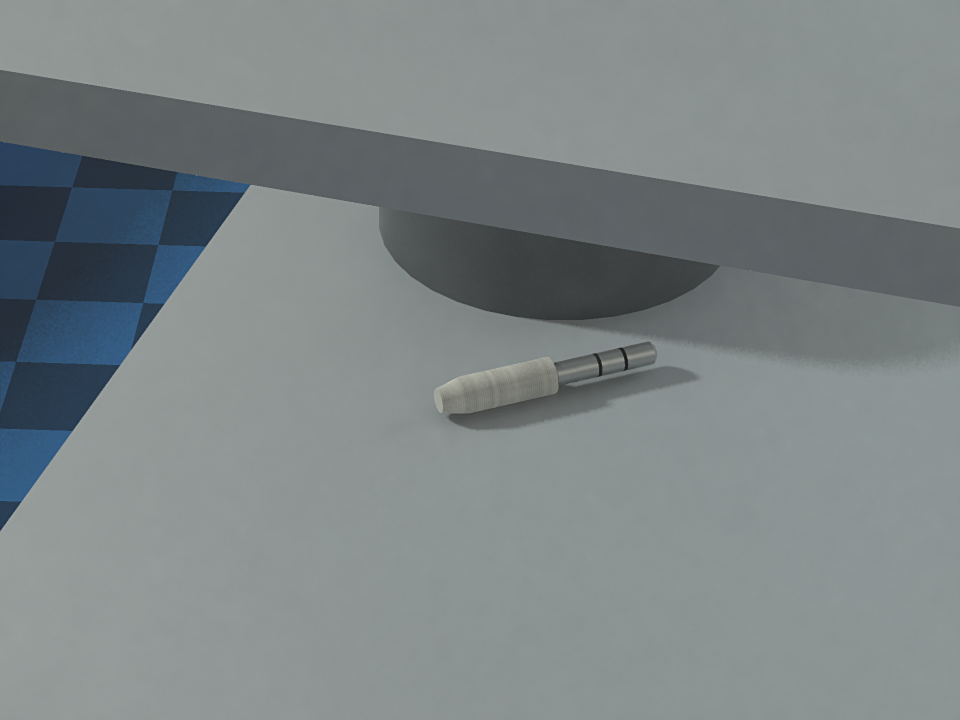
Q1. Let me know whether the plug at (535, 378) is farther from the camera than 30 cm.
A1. Yes.

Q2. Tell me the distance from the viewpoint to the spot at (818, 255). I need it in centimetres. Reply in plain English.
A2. The camera is 42.4 cm from the spot at (818, 255).

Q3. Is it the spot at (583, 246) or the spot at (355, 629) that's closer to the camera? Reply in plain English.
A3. The spot at (355, 629) is in front.

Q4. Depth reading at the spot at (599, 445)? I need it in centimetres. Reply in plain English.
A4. Roughly 66.6 cm from the viewpoint.

